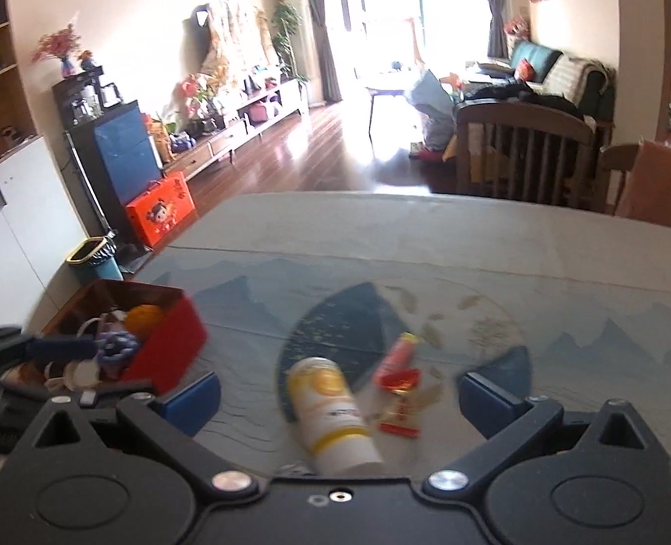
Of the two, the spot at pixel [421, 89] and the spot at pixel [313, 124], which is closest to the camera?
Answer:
The spot at pixel [421, 89] is closer to the camera.
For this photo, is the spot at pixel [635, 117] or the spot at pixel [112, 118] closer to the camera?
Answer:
The spot at pixel [635, 117].
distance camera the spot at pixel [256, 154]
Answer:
I'd say 3.31 m.
